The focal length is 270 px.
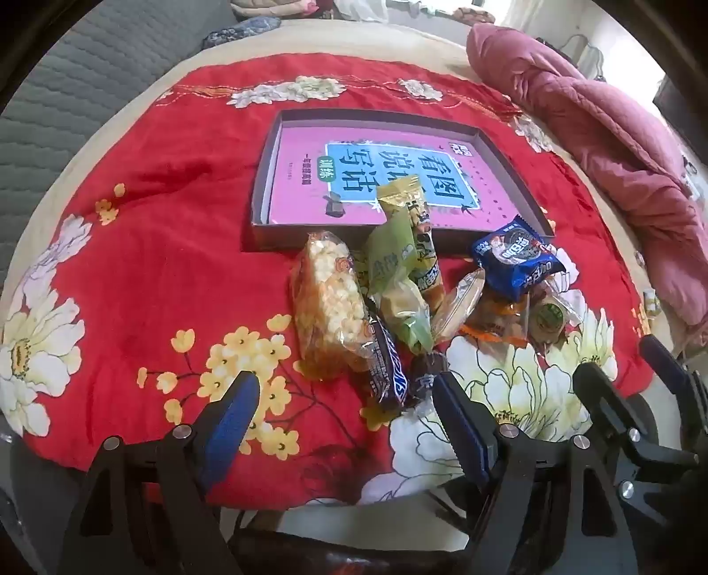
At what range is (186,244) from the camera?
7.95 inches

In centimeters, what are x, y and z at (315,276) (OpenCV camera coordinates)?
(-1.9, -1.6, 16.1)

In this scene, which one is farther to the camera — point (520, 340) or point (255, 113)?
point (255, 113)

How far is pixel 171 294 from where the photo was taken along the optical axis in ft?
0.595

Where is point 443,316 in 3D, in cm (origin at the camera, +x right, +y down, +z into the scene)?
(6.6, 0.9, 18.2)

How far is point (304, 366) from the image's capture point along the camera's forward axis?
0.174 meters

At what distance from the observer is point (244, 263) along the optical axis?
203 millimetres

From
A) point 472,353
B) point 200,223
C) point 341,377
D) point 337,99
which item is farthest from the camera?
point 337,99

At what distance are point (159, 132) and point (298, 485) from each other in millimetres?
487

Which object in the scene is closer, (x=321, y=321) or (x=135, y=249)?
(x=321, y=321)

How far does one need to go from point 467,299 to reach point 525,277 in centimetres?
5.0

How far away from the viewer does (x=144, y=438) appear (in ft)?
0.431

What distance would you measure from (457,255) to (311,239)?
0.139m

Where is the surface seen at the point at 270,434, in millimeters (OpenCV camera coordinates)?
(-47, 80, 147)

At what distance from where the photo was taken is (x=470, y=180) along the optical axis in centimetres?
29.6

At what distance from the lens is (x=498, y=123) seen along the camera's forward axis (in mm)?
401

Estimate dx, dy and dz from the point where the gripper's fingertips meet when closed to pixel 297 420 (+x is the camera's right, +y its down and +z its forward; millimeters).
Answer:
(-31, 37, 24)

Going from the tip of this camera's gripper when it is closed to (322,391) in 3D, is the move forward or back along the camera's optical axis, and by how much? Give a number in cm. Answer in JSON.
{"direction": "forward", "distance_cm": 3.7}

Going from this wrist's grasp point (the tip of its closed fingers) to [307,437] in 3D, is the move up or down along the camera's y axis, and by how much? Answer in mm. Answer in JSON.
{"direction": "down", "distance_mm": 47}

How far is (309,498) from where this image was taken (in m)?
0.143

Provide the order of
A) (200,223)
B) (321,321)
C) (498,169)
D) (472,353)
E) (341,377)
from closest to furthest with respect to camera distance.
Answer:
(321,321)
(341,377)
(472,353)
(200,223)
(498,169)

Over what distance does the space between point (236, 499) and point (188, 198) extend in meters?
0.280

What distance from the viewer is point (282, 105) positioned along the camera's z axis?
34.3 cm

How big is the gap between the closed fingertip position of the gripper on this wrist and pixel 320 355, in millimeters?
31

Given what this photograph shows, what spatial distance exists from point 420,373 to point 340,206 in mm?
167

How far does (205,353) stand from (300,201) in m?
0.161

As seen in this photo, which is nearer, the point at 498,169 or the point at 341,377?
the point at 341,377
